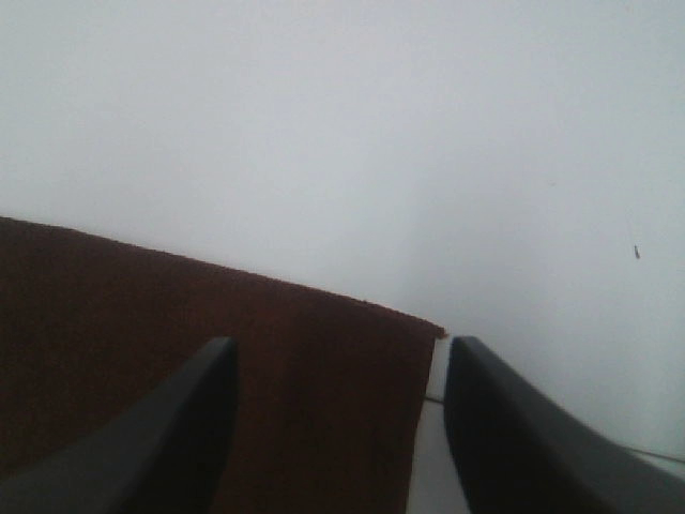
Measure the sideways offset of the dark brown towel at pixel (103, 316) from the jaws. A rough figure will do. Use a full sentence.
Compared with the fingertips, the dark brown towel sits off to the side by 9 cm to the left.

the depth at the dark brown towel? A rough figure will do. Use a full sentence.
In camera coordinates, the dark brown towel has a depth of 20 cm.

